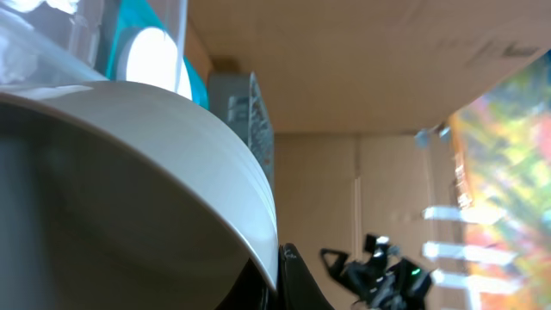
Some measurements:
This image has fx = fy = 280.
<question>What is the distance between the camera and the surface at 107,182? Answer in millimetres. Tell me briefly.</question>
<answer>The surface at 107,182 sits 121 mm from the camera.</answer>
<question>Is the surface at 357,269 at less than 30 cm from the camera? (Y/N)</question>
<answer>N</answer>
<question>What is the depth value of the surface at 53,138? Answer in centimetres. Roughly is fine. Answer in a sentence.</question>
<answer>The camera is separated from the surface at 53,138 by 11 cm.</answer>
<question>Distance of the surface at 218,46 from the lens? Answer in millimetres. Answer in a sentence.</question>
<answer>The surface at 218,46 appears at a camera distance of 635 mm.</answer>
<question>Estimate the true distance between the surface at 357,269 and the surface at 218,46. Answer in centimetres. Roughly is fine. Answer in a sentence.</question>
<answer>In the real scene, the surface at 357,269 and the surface at 218,46 are separated by 56 cm, point to point.</answer>
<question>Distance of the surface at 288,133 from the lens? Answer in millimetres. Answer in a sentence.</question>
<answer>Along the camera's viewing axis, the surface at 288,133 is 1232 mm out.</answer>
